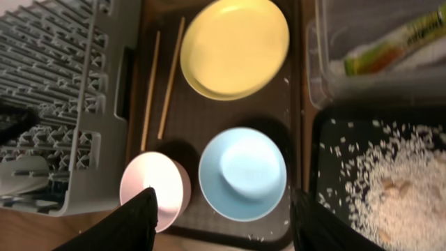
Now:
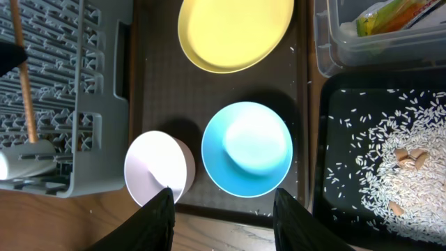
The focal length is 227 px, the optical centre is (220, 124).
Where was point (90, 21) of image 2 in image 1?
[96, 44]
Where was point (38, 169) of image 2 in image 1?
[30, 186]
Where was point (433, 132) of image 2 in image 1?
[415, 163]
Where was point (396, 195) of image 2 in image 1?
[383, 223]
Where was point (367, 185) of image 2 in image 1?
[356, 212]
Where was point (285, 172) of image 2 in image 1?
[279, 196]
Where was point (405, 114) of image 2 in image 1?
[389, 145]
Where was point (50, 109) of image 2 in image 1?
[47, 126]
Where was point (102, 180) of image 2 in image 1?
[97, 200]
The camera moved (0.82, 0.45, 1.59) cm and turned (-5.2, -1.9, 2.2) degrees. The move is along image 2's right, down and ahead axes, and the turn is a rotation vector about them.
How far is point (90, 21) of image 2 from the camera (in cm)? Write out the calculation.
Match in image 1: (96, 44)
Lens distortion: small
Corrected for the turn = (96, 44) rotated by (5.2, 1.9, -2.2) degrees = (98, 27)
Disparity in x = 98 - 90 = 8 px, too small to triangulate
Depth ≈ 37.9 cm
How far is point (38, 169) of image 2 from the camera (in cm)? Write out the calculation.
Match in image 1: (30, 186)
Lens distortion: small
Corrected for the turn = (30, 186) rotated by (5.2, 1.9, -2.2) degrees = (48, 170)
Disparity in x = 48 - 38 = 10 px
Pixels from centre = 48 - 220 = -172 px
Depth = (focal length * move right - pixels from centre * move ahead) / disparity = (227 * 0.82 - (-172) * 1.59) / 10 = (186.14 - (-273.48)) / 10 = 459.62 / 10 = 46.0 cm
